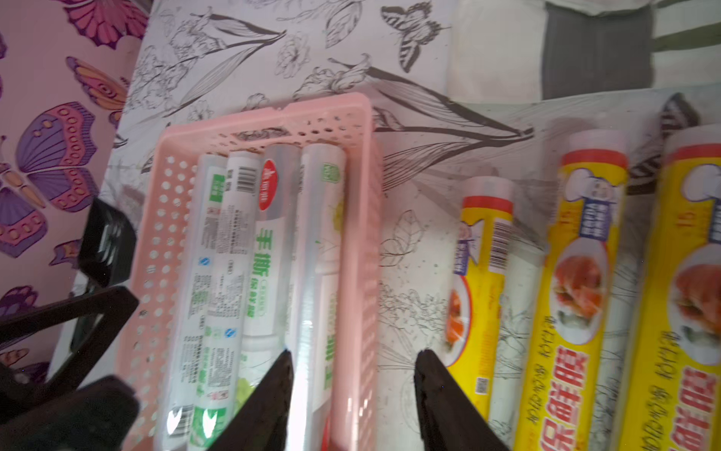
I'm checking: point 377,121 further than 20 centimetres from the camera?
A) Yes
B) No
A
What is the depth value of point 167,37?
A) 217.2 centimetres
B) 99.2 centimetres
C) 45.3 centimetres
C
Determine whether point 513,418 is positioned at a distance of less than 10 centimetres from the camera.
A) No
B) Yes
A
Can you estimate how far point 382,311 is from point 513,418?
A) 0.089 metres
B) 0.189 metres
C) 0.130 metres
C
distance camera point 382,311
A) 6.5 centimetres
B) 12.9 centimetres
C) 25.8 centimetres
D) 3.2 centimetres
C
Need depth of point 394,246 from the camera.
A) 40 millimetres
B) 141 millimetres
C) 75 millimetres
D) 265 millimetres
D
